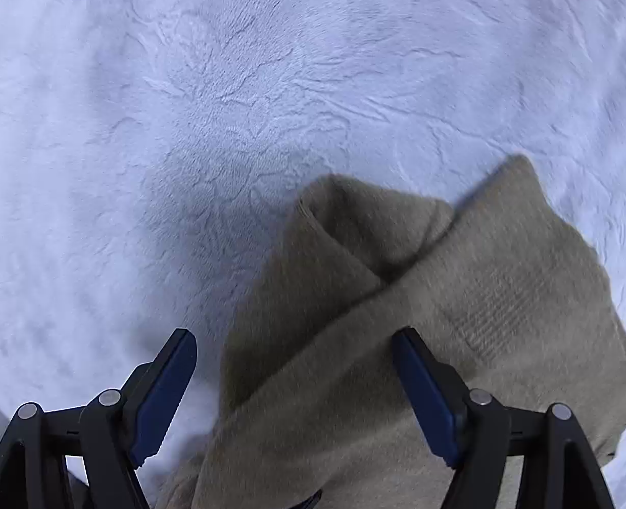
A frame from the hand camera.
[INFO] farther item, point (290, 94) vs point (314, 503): point (314, 503)
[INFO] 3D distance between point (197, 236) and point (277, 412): 8 cm
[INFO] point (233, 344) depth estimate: 12 cm
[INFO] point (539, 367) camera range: 12 cm
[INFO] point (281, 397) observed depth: 11 cm
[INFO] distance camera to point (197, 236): 13 cm
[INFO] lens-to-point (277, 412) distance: 11 cm
